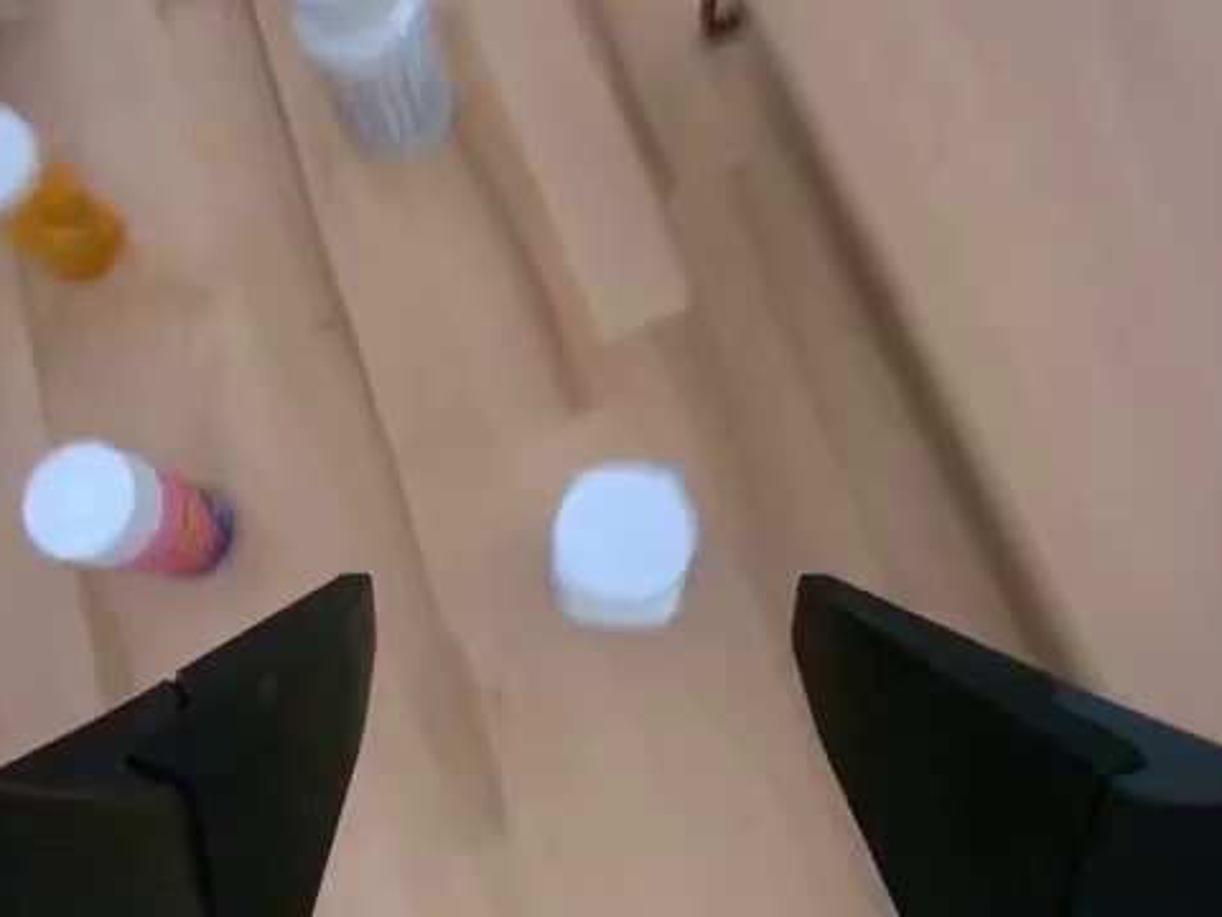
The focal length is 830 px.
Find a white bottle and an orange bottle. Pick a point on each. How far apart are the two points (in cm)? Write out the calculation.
White bottle: at (619, 541), depth ≈ 23.2 cm
Orange bottle: at (34, 197), depth ≈ 31.6 cm
Offset in the image plane ≈ 24.7 cm
Depth offset = 31.6 − 23.2 = 8.4 cm
Total distance = √(offset in the image plane² + depth offset²) = √(24.7² + 8.4²) = 26.1 cm
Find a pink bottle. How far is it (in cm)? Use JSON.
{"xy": [128, 510], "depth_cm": 25.9}
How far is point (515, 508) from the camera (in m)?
0.32
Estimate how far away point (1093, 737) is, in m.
0.06
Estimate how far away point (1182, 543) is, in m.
0.25
